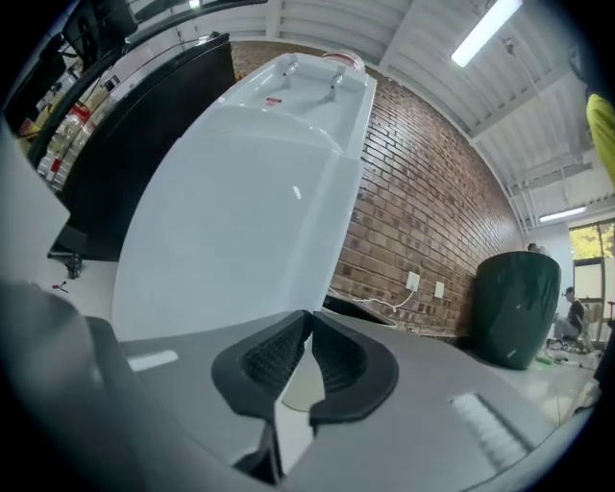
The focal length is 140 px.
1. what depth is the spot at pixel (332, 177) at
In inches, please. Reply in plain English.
From the lens, the spot at pixel (332, 177) is about 7.4 in away.
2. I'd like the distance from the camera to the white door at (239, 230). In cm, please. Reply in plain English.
The estimated depth of the white door at (239, 230) from the camera is 16.4 cm.
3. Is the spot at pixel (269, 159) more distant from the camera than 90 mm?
Yes.
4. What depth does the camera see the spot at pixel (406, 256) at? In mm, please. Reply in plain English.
Measured from the camera, the spot at pixel (406, 256) is 645 mm away.
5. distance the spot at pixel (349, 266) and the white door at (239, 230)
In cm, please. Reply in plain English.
A string stretched from the spot at pixel (349, 266) to the white door at (239, 230) would measure 51.3 cm.
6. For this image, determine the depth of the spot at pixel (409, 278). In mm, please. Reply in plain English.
The spot at pixel (409, 278) appears at a camera distance of 631 mm.
